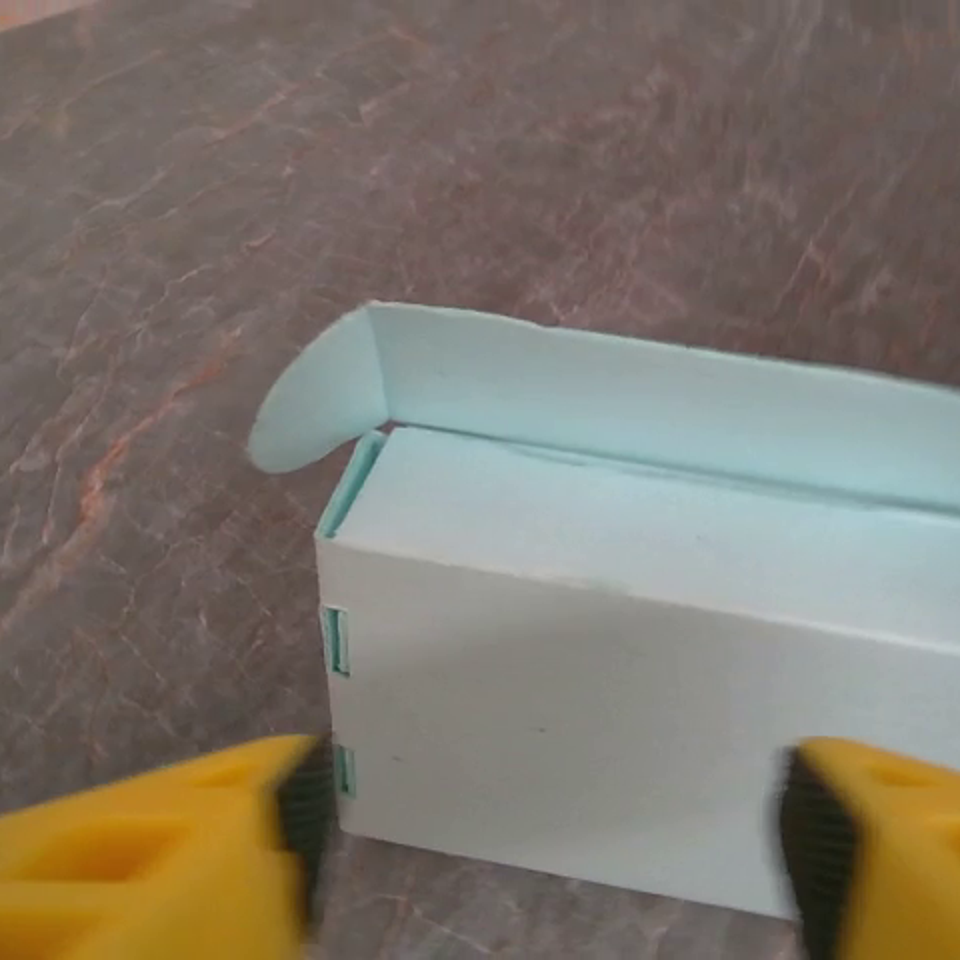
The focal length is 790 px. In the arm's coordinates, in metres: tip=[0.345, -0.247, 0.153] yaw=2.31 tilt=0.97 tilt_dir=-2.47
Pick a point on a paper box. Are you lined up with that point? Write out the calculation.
Paper box: pixel (625, 569)
Going straight down, the gripper lands at: (523, 857)
Error right in the picture ~ 0.016 m
Error up in the picture ~ 0.043 m
Picture right, in the arm's axes = (cos(yaw), sin(yaw)) = (cos(2.31), sin(2.31)) = (-0.674, 0.739)
Picture up, in the arm's axes = (-sin(yaw), cos(yaw)) = (-0.739, -0.674)
Move = error right * picture right + error up * picture up = 0.016 * (-0.674, 0.739) + 0.043 * (-0.739, -0.674) = (-0.043, -0.017) m
New position = tip + move = (0.345, -0.247) + (-0.043, -0.017) = (0.302, -0.264) m
Length of the move = sqrt((-0.043)**2 + (-0.017)**2) = 0.046 m
Lined up (within 0.02 m)? 0.046 >= 0.02, so no
